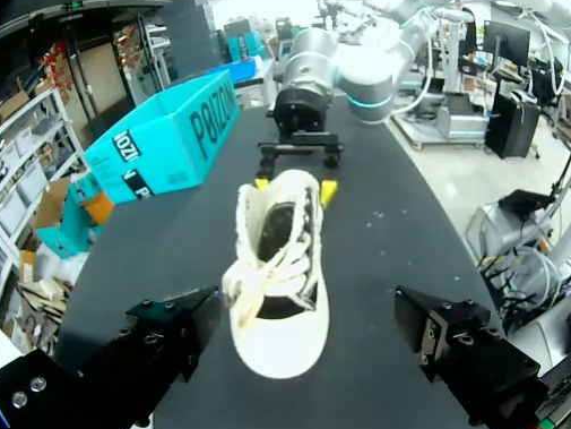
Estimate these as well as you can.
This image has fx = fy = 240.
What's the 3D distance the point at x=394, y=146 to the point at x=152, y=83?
3723 mm
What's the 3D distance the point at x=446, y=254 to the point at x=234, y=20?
2032 mm
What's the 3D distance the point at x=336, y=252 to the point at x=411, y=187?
176 mm
